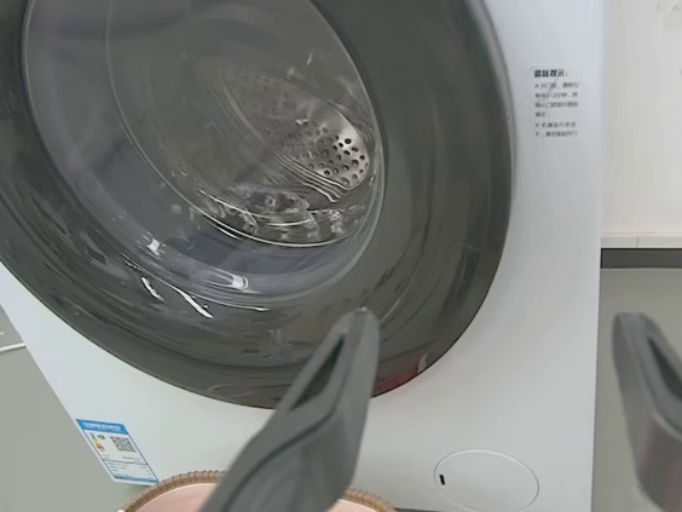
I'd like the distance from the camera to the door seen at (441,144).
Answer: About 38.6 centimetres.
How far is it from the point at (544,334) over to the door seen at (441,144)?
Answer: About 20.0 centimetres.
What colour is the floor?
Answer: The floor is grey.
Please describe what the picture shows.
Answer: The picture shows the front of a white front-loading washing machine with a dark-rimmed round door, viewed between two grey gripper fingers.
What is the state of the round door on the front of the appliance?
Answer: It is shut.
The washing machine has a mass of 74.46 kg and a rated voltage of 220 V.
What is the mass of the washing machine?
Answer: The mass of the washing machine is 74.46 kg.
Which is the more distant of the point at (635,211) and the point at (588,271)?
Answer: The point at (635,211).
